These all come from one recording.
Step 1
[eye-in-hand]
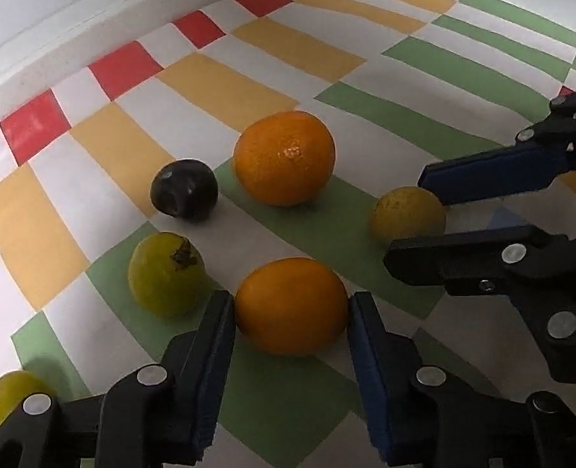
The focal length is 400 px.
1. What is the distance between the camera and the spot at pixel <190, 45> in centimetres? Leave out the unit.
25.4
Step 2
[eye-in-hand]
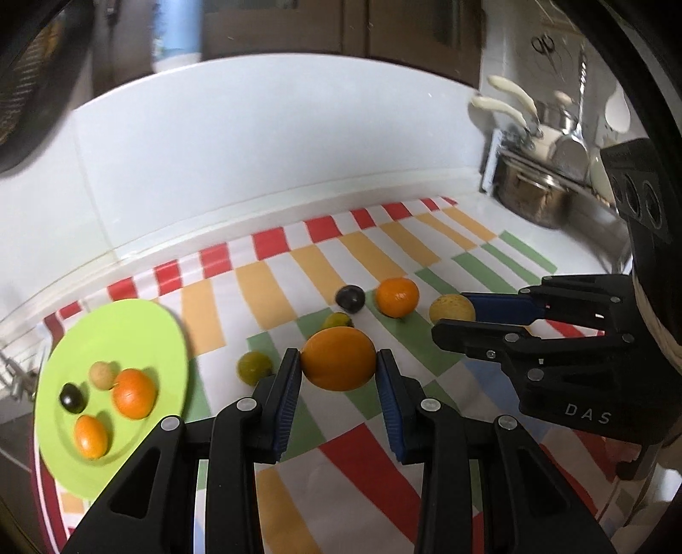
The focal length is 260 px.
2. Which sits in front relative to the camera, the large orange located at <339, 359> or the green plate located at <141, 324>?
large orange
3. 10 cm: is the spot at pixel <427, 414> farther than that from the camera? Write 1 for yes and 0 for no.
0
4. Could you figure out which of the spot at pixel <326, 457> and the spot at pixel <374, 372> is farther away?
spot at pixel <326, 457>
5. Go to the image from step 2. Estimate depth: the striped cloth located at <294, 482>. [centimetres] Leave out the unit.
13.3
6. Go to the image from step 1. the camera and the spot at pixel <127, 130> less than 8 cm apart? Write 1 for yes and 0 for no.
0
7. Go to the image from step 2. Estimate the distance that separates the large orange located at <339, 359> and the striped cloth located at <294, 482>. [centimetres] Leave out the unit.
10.1
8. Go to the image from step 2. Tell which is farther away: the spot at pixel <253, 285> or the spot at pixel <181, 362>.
spot at pixel <253, 285>
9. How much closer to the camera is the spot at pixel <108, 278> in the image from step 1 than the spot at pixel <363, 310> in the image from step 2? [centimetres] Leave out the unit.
10.0
